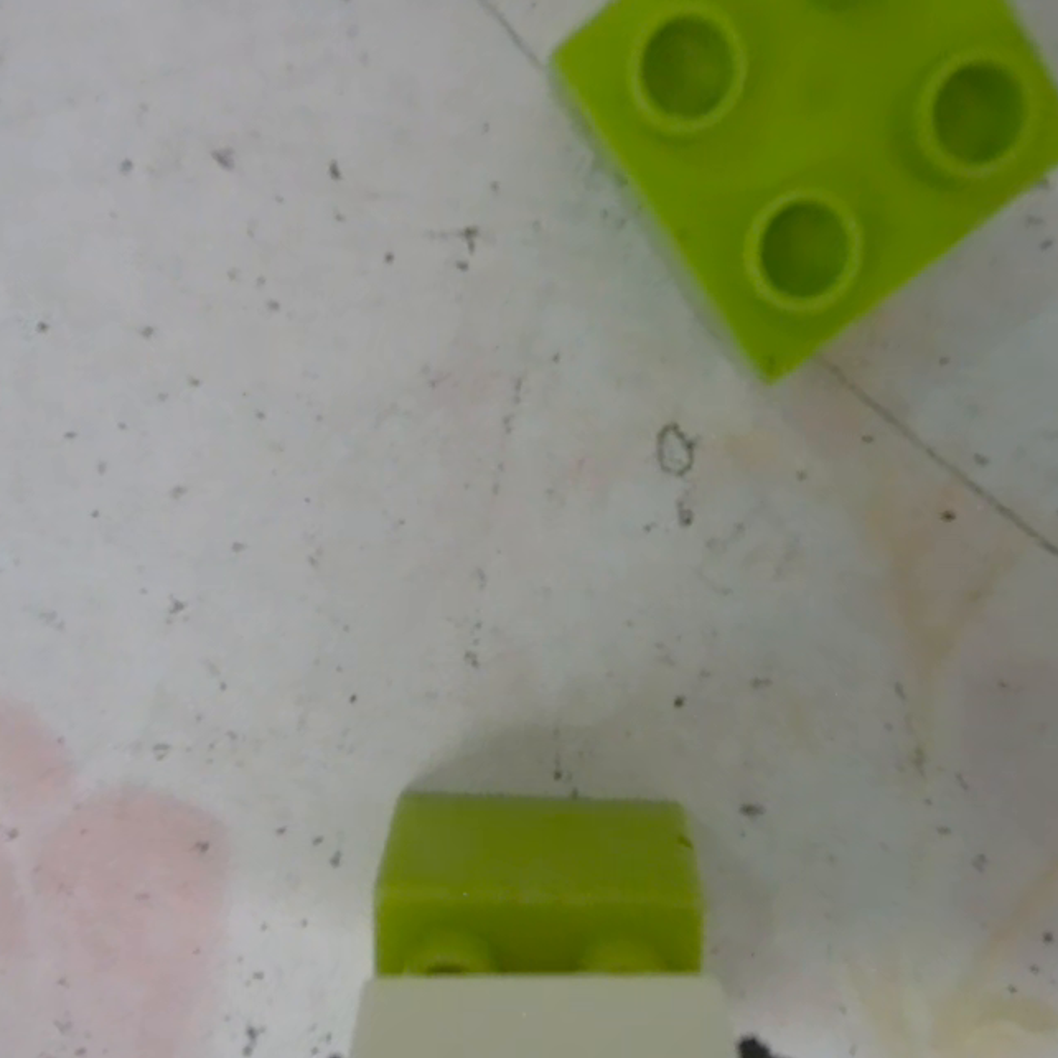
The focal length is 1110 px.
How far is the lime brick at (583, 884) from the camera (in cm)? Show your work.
Real size ~ 3.1 cm
Edges: (378, 884), (697, 884)
Size in pixels = 697 - 378 = 319 px
Distance = focal length * real size / size in pixels = 1110 * 3.1 / 319 = 10.8 cm
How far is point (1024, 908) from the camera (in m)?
0.126
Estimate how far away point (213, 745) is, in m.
0.123
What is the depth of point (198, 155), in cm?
11.0
